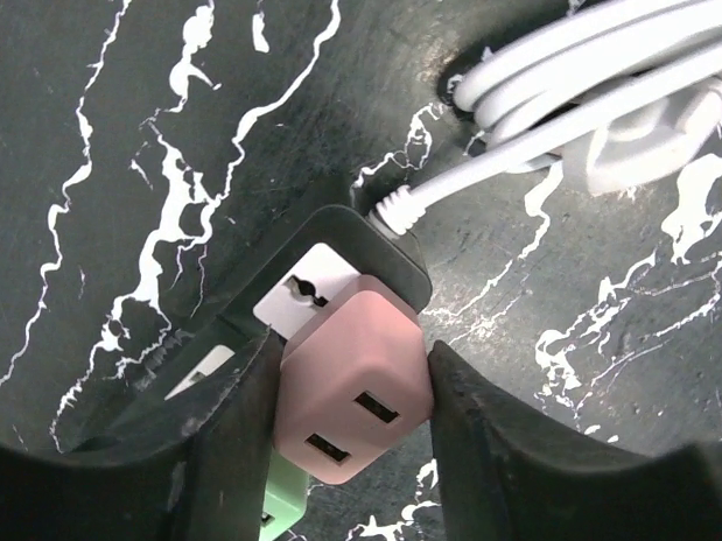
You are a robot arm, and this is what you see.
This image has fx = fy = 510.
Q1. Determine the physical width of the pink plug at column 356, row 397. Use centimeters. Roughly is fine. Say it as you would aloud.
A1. Five centimetres

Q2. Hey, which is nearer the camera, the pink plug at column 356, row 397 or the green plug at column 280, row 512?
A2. The pink plug

